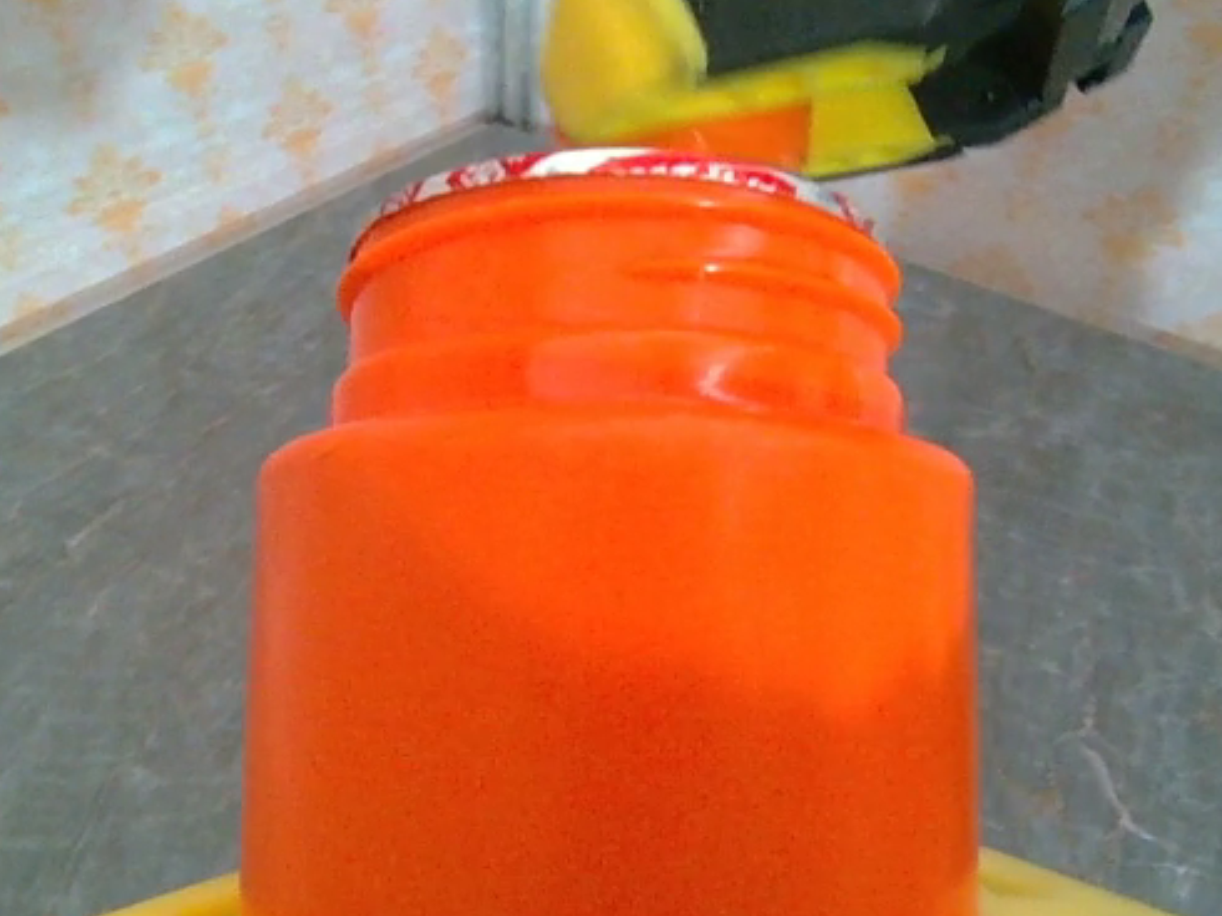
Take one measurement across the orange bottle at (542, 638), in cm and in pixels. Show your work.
Real size ≈ 4.7 cm
Edges: (255, 638), (971, 638)
Apparent size = 971 - 255 = 716 px
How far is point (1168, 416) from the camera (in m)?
0.520
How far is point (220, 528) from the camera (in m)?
0.426
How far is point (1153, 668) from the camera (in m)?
0.394
